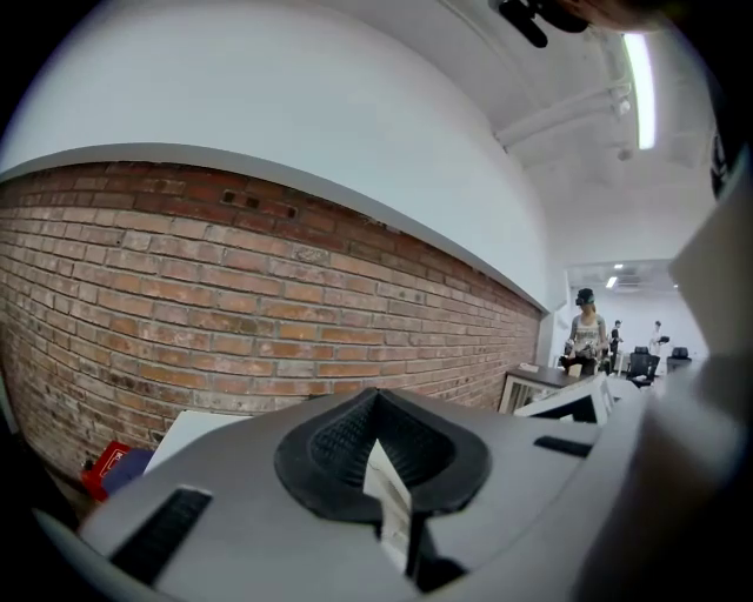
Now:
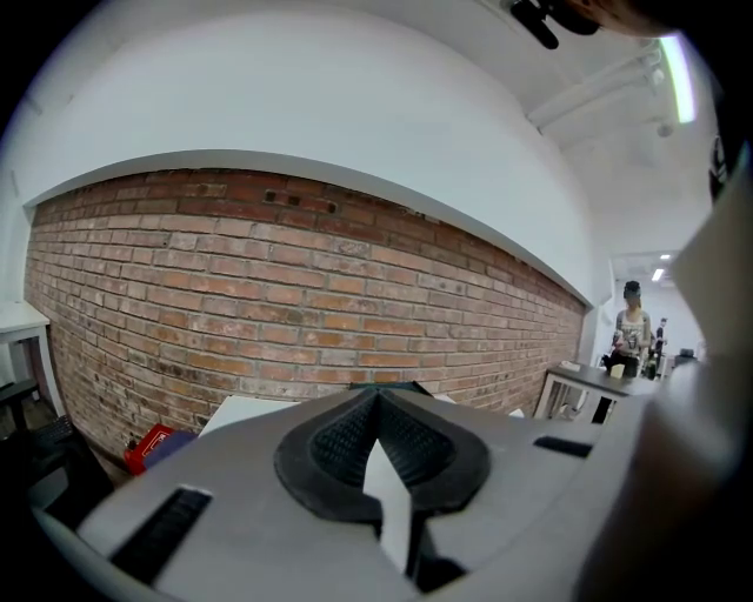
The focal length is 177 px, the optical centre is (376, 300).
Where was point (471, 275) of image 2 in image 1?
[429, 284]
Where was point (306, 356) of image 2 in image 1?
[261, 368]
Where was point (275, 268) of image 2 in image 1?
[229, 274]
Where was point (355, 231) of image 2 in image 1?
[315, 237]
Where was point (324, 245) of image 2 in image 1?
[281, 250]
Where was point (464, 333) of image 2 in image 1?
[423, 340]
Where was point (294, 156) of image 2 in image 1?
[256, 158]
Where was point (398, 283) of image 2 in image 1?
[357, 292]
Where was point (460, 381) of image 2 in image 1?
[422, 387]
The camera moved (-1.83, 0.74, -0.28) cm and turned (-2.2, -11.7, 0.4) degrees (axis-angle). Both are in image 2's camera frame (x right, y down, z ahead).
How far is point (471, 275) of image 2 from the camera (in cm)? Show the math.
Same point in image 1: (429, 284)
Lens distortion: small
With the camera's turn undone = (429, 284) rotated by (2.2, 11.7, -0.4) degrees = (472, 275)
Disparity in x = 472 - 471 = 1 px, too small to triangulate
Depth ≈ 72.1 cm
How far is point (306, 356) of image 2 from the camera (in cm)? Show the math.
Same point in image 1: (261, 368)
Lens distortion: too large to triangulate
Depth ≈ 51.6 cm
